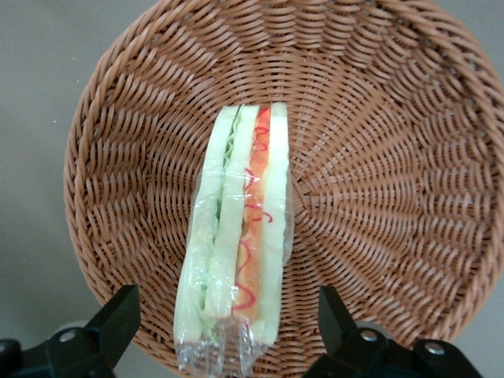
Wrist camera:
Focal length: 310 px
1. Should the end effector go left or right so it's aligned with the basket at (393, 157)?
That's right.
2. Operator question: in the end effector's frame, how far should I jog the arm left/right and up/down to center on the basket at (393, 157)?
To center the basket at (393, 157) on the tool axis, the gripper moves 11.5 centimeters right and 6.7 centimeters up.
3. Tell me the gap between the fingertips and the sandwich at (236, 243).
The fingertips are 3.0 centimeters from the sandwich at (236, 243).
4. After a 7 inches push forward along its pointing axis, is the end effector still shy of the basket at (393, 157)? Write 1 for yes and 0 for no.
0
